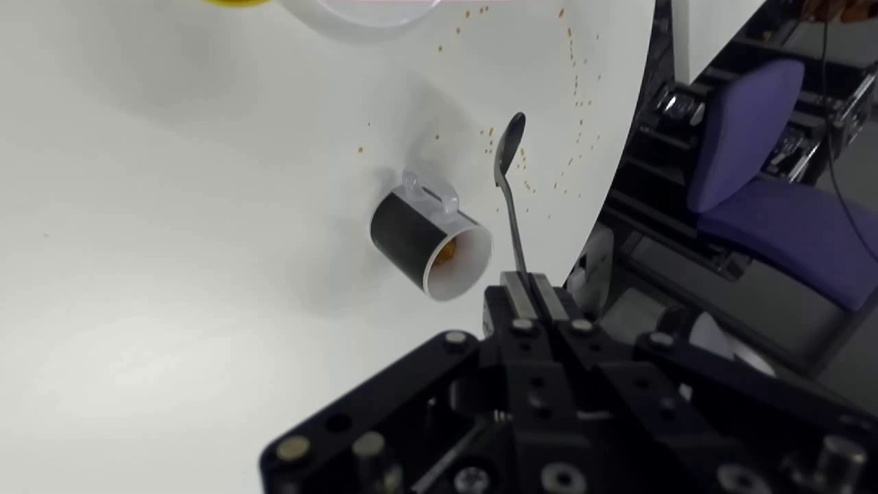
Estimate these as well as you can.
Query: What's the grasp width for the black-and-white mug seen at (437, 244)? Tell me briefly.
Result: Close to 8.5 centimeters.
